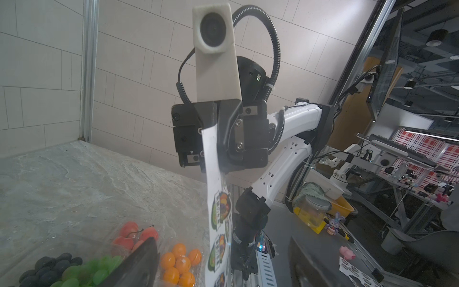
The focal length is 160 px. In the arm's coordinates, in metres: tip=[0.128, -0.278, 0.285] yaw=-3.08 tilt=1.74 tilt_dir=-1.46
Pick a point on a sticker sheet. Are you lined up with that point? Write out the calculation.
Sticker sheet: at (219, 202)
Going straight down, the gripper lands: below the image
Error right in the image ≈ -0.005 m
Error up in the image ≈ 0.027 m
Image right, in the arm's axes = (cos(yaw), sin(yaw)) = (cos(-3.08), sin(-3.08)) = (-0.998, -0.062)
Image up, in the arm's axes = (-sin(yaw), cos(yaw)) = (0.062, -0.998)
Move = error right × image right + error up × image up = -0.005 × (-0.998, -0.062) + 0.027 × (0.062, -0.998) = (0.007, -0.027) m
New position = tip + move = (0.128, -0.278) + (0.007, -0.027) = (0.135, -0.305) m
Distance to move = √(0.007² + (-0.027)²) = 0.028 m
Lined up (within 0.02 m)? 0.028 ≥ 0.02, so no
